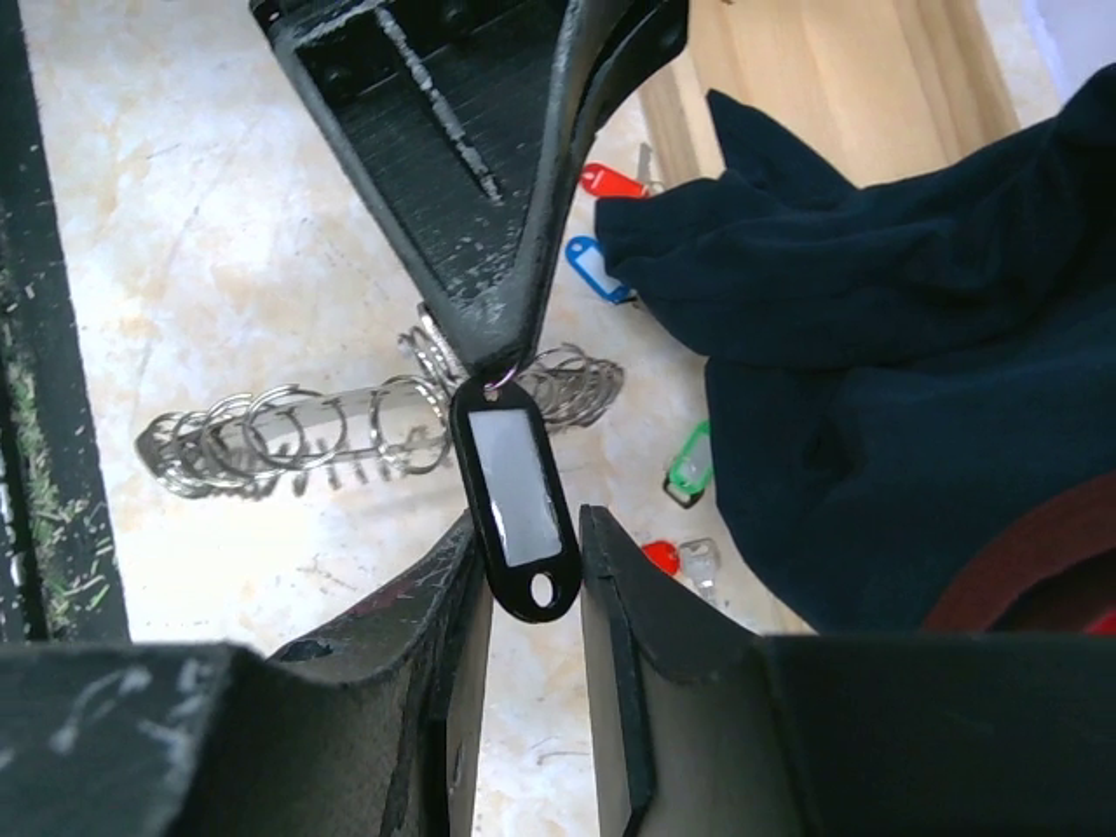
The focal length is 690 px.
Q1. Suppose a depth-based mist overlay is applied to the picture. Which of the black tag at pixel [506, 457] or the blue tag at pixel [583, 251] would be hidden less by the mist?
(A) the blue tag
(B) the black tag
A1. B

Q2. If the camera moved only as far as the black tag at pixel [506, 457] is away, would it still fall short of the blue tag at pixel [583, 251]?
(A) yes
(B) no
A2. A

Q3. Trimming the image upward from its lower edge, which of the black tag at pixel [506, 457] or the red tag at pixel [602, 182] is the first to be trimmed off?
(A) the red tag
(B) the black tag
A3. B

